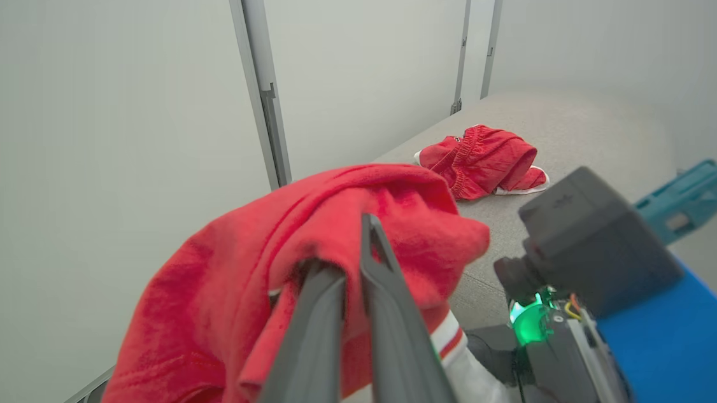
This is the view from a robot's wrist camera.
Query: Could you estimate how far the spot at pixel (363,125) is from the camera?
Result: Approx. 40.1 in
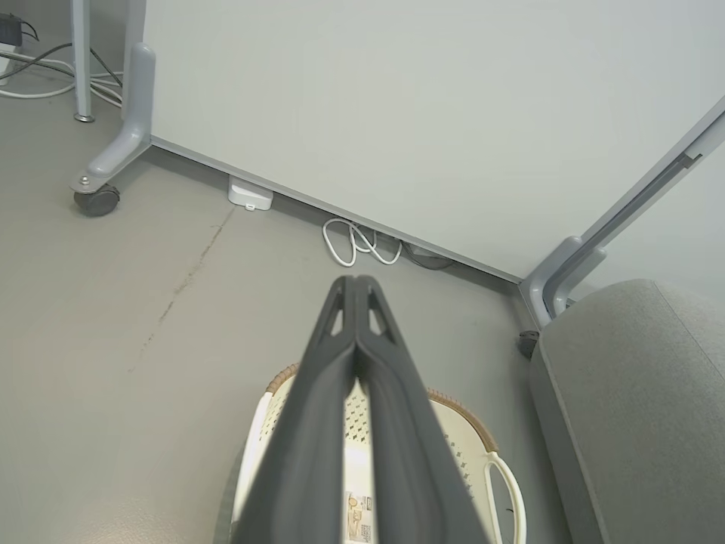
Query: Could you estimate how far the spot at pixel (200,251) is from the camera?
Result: Approx. 26.3 in
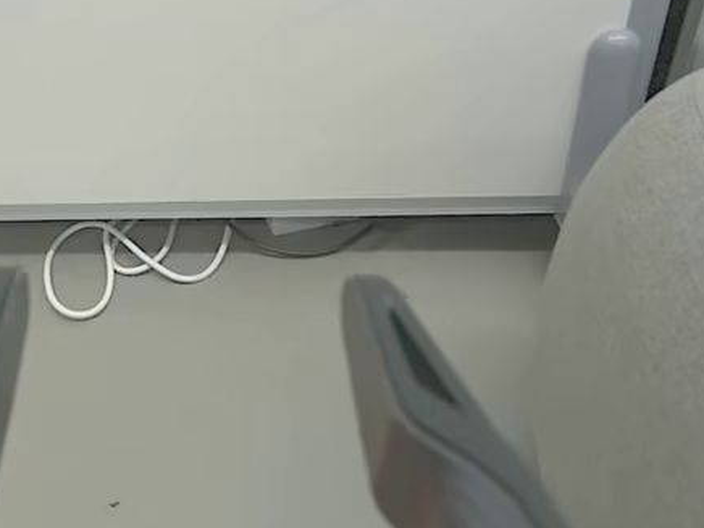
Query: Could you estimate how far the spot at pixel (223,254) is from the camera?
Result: Approx. 32.4 in
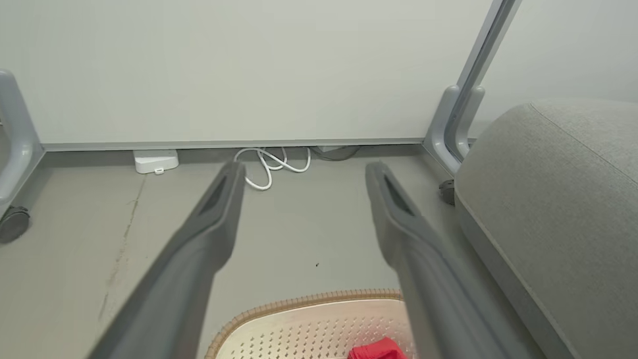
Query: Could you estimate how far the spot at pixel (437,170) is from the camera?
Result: Approx. 36.1 in
